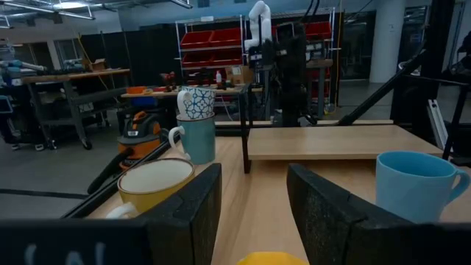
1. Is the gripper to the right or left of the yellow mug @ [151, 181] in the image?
right
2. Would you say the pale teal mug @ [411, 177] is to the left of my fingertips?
nope
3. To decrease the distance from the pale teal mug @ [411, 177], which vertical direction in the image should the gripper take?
down
